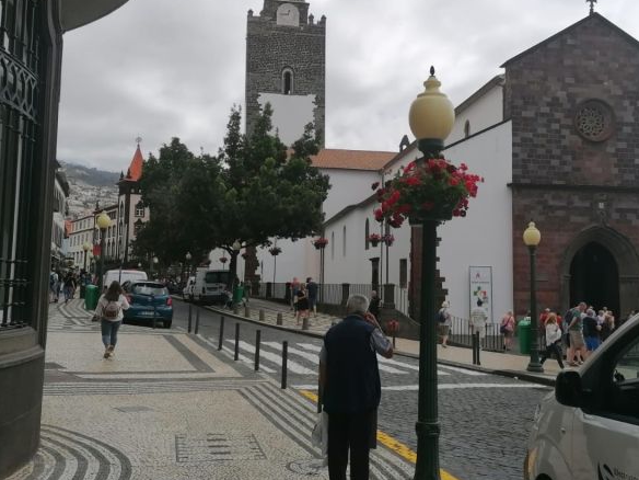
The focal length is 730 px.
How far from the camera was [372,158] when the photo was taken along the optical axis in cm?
6047

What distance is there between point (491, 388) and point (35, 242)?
31.2 feet

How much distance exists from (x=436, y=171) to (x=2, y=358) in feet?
12.5

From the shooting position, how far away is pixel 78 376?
12.5 m

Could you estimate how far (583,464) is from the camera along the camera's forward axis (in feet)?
11.9

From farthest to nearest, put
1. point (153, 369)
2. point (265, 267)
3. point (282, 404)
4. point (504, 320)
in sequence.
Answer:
point (265, 267)
point (504, 320)
point (153, 369)
point (282, 404)

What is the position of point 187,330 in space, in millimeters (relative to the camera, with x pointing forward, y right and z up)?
(23881, -4239, -2906)

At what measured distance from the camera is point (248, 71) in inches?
2608

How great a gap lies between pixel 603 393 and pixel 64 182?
7783 centimetres

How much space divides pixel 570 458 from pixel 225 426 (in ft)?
17.8

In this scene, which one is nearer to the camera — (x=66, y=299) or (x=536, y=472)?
(x=536, y=472)

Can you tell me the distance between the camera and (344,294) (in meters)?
41.4

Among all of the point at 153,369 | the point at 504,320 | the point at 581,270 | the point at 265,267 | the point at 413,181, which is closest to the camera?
the point at 413,181

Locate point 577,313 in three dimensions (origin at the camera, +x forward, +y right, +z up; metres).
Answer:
(18.80, 6.75, -1.93)

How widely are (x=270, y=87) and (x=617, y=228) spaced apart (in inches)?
1709

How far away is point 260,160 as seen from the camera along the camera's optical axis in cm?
3746

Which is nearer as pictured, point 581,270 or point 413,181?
point 413,181

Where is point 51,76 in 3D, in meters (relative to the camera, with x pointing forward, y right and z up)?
(7.02, -2.53, 1.56)

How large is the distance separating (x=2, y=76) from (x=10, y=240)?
1381 mm

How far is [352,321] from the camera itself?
18.9 ft

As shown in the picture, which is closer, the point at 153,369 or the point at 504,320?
the point at 153,369

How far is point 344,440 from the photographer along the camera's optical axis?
18.4 feet

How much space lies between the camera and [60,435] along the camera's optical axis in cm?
780
